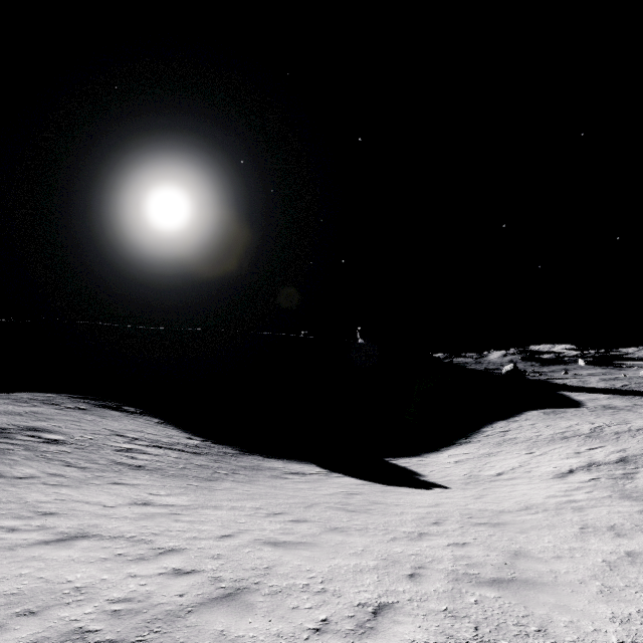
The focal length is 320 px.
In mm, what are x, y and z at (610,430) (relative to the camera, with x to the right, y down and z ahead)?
(21857, 8249, 24328)

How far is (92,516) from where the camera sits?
8.02m

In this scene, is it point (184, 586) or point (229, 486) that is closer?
point (184, 586)

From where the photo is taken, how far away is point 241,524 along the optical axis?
27.0ft

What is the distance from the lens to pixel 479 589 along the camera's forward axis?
17.0 ft

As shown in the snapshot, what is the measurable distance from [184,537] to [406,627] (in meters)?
5.07

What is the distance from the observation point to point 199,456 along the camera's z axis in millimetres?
19016

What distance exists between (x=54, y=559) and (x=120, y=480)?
7364 mm

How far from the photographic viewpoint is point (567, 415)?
111 feet

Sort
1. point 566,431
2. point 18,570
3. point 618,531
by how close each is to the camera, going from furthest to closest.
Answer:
point 566,431 → point 618,531 → point 18,570

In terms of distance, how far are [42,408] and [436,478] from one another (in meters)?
27.8

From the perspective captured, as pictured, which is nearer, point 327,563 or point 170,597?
point 170,597

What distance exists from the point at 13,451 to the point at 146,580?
1344 centimetres

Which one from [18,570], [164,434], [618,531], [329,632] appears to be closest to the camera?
[329,632]

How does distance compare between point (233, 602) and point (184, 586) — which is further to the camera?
point (184, 586)

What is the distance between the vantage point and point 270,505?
10.7 metres

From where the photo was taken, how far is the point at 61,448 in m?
15.4

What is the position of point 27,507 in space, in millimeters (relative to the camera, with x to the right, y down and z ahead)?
(-7405, 4696, 8102)

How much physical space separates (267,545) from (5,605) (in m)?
4.16

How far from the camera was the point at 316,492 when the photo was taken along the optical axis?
13.3 metres

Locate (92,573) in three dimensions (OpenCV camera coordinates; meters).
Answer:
(-3.64, 4.01, 5.12)

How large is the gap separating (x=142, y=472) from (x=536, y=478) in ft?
59.6

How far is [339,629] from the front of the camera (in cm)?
406
